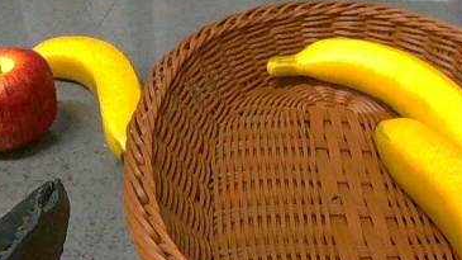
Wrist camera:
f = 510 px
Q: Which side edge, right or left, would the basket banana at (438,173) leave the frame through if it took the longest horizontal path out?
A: left
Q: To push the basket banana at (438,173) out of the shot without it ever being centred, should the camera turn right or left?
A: left
